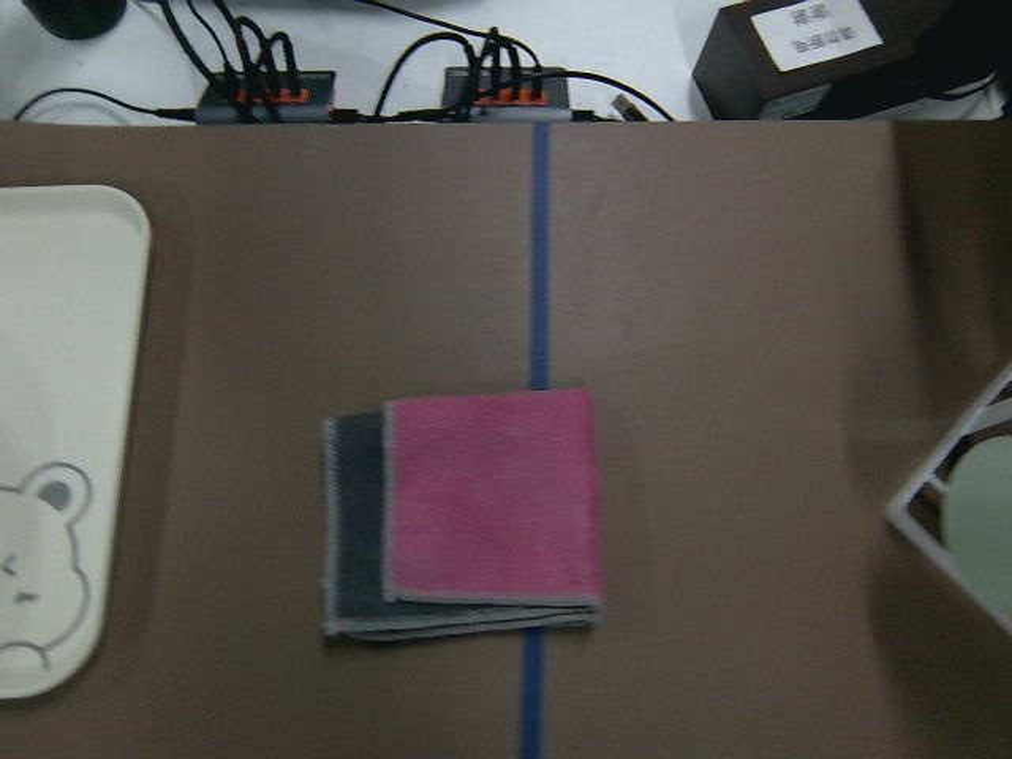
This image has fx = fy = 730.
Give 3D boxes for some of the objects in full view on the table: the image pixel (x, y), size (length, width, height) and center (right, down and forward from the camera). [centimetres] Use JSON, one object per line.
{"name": "pink and gray cloth", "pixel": [446, 514], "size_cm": [13.7, 11.7, 1.9], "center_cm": [-2.2, 6.7, 37.1]}

